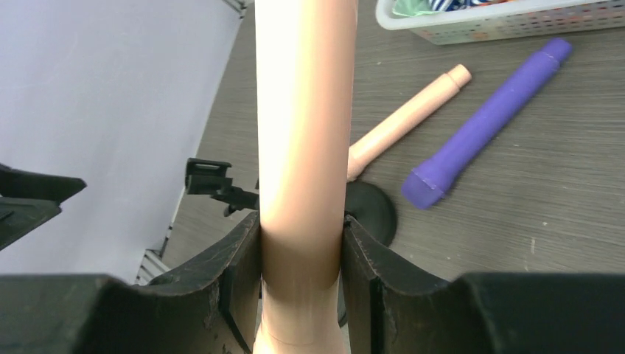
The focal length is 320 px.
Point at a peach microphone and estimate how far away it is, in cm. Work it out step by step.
Position in the image: (441, 90)
Edge pixels: (395, 110), (411, 129)
Size in the image = sqrt((411 - 395)^2 + (129 - 110)^2) = 25 px
True size ≈ 3.3 cm
Distance = focal length * true size / size in the image = 320 * 3.3 / 25 = 42.2 cm
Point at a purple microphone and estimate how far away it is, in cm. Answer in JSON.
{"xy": [430, 178], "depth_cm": 36.6}
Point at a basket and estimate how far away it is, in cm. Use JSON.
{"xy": [465, 21], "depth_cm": 33.3}
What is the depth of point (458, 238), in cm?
37.2
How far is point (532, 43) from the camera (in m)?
0.373
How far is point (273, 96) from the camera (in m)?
0.101
